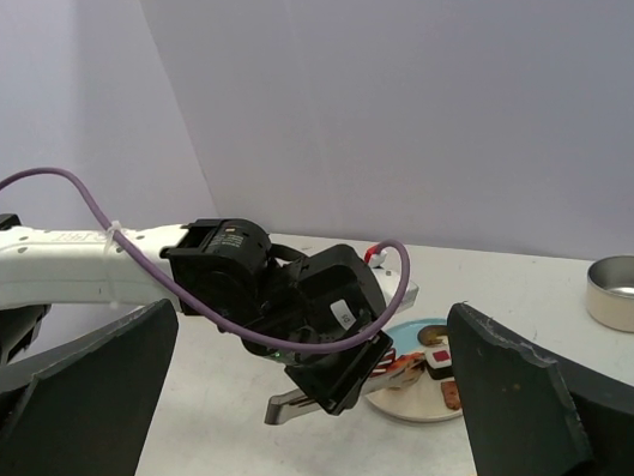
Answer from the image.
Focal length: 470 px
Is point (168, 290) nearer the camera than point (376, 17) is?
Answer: yes
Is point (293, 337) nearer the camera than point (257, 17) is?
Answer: yes
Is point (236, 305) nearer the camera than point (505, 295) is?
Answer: yes
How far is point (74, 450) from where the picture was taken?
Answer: 9.2 cm
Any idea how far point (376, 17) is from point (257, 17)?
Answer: 26.5 cm
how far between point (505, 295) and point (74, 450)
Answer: 79.5 cm
